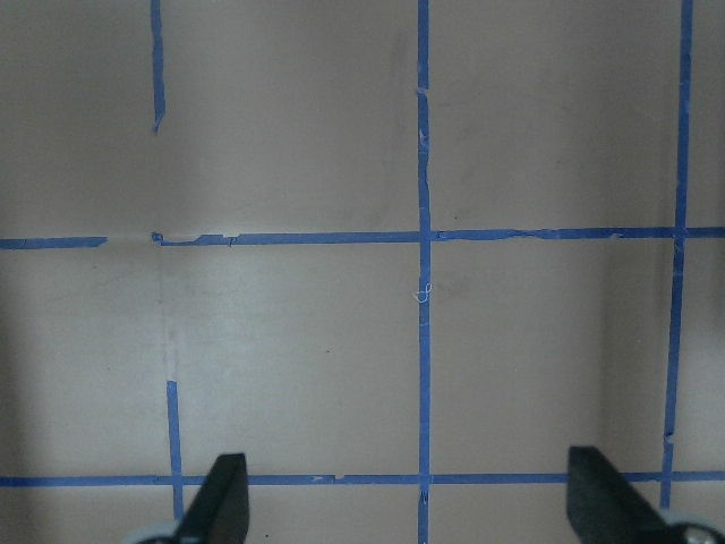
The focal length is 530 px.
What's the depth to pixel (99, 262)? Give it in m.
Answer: Approx. 0.499 metres.
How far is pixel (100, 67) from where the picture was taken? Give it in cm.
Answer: Approx. 48.0 centimetres.
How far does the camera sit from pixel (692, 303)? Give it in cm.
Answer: Approx. 49.6 centimetres.
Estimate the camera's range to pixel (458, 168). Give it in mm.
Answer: Approx. 485 millimetres.
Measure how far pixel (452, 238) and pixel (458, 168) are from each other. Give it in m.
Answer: Approx. 0.065 metres.
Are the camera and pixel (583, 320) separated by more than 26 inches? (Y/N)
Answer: N.
